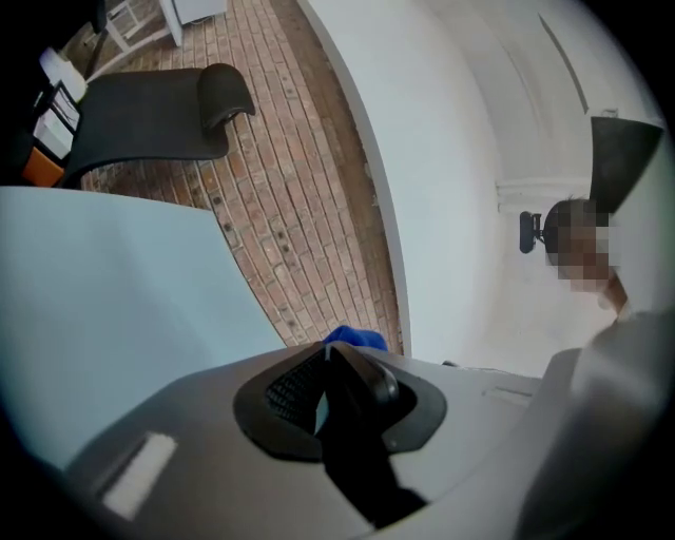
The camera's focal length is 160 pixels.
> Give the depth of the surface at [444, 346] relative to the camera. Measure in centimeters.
The distance from the camera to the surface at [444, 346] is 110.3 cm.
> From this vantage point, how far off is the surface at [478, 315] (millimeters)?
The surface at [478, 315] has a depth from the camera of 1139 mm.
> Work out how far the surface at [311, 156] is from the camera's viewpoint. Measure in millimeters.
From the lens, the surface at [311, 156] is about 575 mm away.
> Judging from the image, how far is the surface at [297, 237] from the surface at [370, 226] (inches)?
The distance separating the surface at [297, 237] and the surface at [370, 226] is roughly 14.0 in.
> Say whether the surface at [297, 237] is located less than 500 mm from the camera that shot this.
No
